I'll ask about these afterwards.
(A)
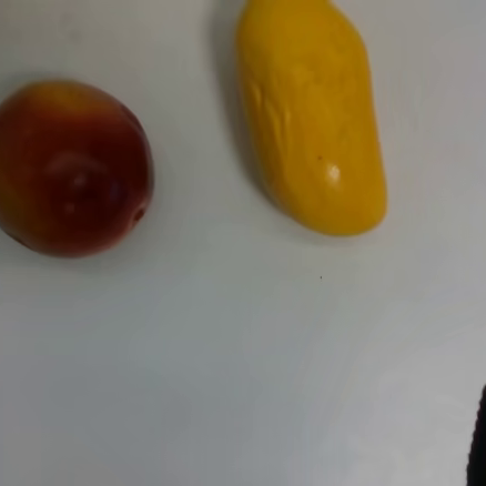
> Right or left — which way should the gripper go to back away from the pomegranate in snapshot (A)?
Right.
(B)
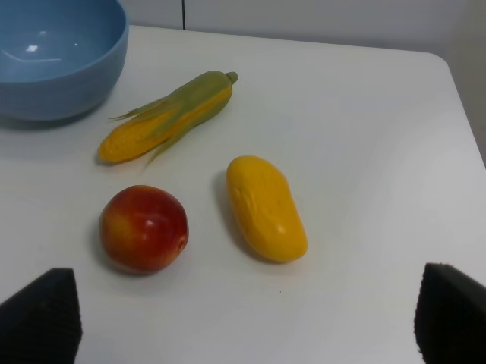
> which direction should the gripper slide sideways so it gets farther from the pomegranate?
Right.
